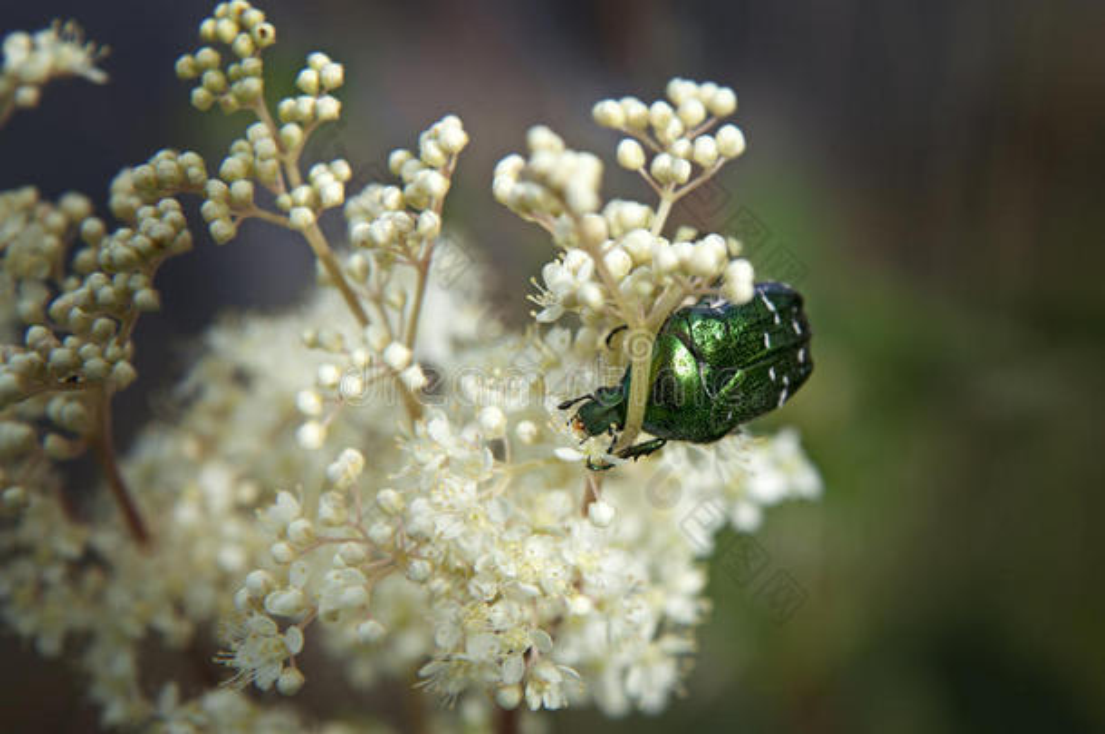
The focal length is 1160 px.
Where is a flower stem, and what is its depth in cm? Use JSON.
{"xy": [118, 477], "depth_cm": 9.0}
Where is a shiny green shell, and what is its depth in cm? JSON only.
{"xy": [716, 368], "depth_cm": 7.6}
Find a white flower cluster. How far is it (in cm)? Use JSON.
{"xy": [629, 229], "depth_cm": 7.6}
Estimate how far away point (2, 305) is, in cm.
8.8
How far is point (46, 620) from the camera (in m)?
0.096
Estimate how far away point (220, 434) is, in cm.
11.0
